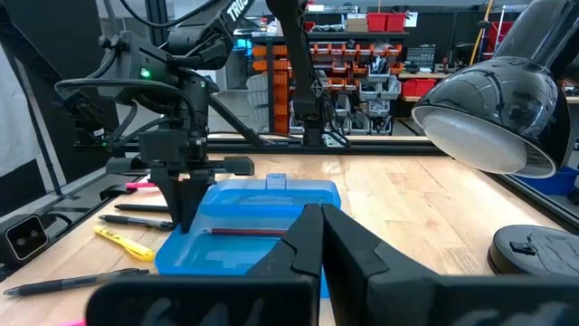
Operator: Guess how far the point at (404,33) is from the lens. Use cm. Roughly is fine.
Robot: 205
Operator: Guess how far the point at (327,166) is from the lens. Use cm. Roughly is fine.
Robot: 67
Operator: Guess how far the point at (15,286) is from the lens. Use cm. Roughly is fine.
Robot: 33
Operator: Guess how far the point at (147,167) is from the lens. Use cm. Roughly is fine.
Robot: 38
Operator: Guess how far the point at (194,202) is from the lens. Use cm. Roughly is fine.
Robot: 38
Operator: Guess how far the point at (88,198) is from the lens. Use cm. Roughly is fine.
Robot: 241
